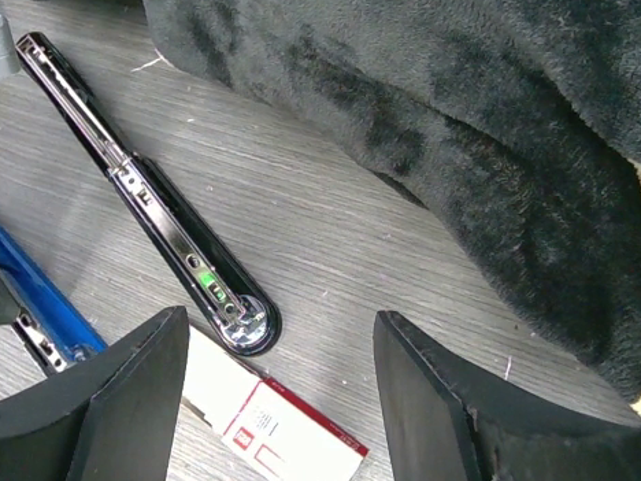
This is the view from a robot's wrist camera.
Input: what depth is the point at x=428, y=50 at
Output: ~18 cm
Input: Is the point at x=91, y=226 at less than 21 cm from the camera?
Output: no
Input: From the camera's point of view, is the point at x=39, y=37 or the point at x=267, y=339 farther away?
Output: the point at x=39, y=37
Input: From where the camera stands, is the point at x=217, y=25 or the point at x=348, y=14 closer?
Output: the point at x=348, y=14
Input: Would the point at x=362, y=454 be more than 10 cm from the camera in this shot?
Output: yes
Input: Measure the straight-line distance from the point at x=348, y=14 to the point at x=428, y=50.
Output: ~3 cm
